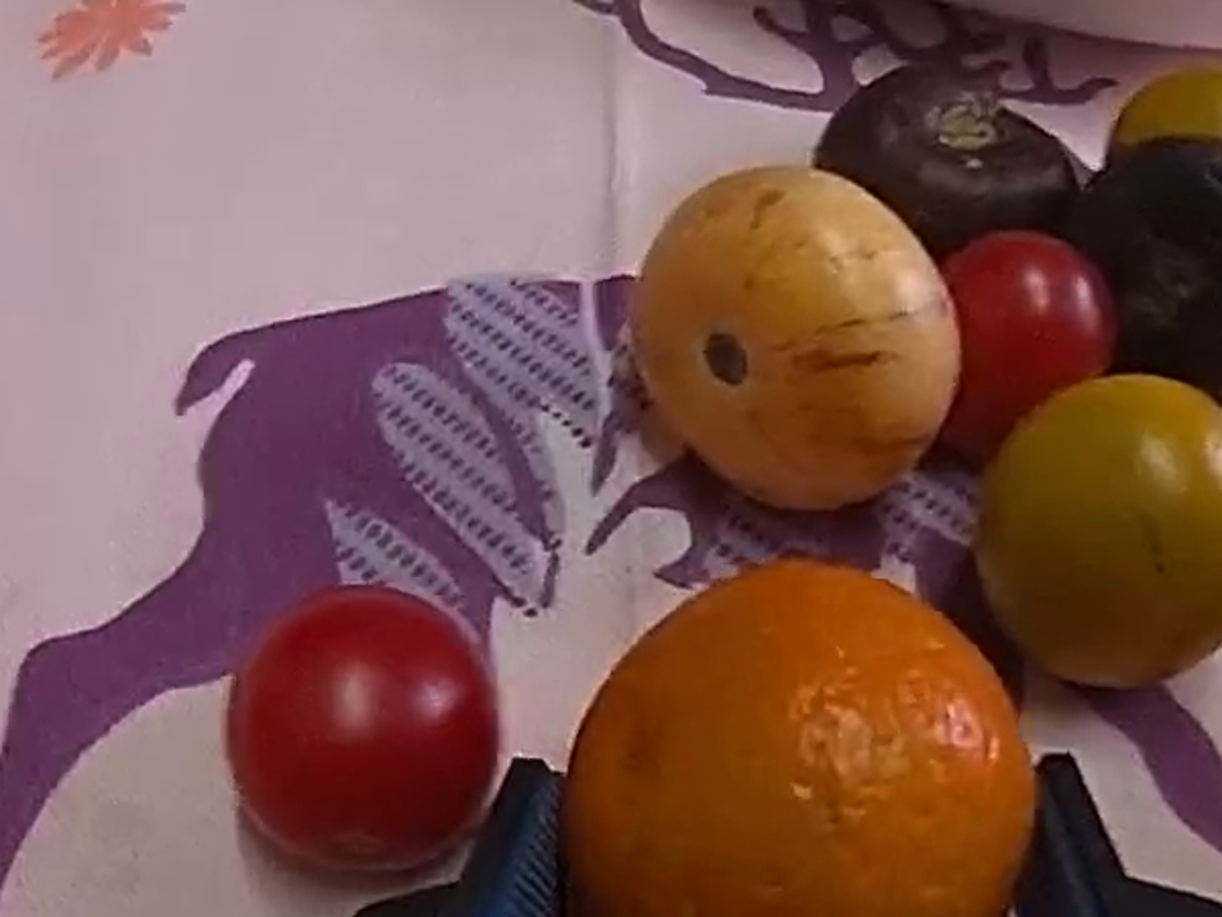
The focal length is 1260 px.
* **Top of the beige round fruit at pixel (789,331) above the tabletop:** 4 cm.
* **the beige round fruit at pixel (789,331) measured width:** 4 cm.
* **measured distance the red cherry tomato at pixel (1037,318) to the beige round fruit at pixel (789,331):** 4 cm.
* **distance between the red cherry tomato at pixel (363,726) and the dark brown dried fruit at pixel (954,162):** 12 cm.
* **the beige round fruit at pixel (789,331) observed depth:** 14 cm.
